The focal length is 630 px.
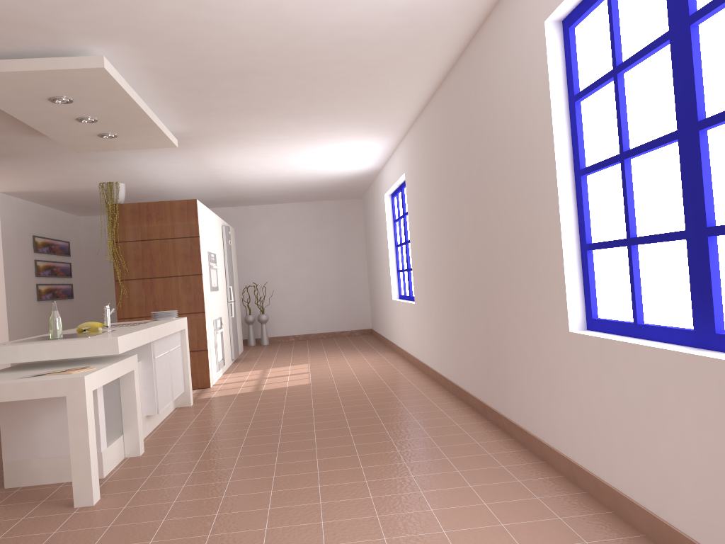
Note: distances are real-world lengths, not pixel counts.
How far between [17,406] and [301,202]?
817 cm

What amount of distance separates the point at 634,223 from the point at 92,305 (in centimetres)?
1042

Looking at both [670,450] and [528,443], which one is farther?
[528,443]

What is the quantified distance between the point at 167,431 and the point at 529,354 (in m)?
2.77

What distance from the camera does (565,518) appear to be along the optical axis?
8.28 ft

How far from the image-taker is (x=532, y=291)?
10.8 ft

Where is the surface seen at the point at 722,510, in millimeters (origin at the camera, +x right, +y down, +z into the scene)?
(1078, 713, 1880)

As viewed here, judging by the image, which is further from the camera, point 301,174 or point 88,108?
point 301,174

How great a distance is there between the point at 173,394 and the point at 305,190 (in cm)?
549

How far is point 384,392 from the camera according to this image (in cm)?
561

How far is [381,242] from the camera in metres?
9.27

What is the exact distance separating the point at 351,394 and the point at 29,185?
16.6 feet

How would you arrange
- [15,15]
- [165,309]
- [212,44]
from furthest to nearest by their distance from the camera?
[165,309] > [212,44] > [15,15]

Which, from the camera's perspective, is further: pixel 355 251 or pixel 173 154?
pixel 355 251

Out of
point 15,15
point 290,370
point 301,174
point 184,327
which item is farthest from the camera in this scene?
point 301,174

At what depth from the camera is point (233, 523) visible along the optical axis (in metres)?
2.75

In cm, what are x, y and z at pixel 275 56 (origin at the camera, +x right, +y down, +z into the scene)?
(-56, -139, 405)

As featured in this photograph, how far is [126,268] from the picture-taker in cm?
653

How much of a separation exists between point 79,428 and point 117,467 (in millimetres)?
778

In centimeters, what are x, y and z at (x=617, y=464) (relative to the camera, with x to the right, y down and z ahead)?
(102, 77, 251)

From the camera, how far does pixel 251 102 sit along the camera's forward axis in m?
5.02

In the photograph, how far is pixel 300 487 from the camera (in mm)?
3159

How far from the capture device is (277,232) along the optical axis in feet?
37.4
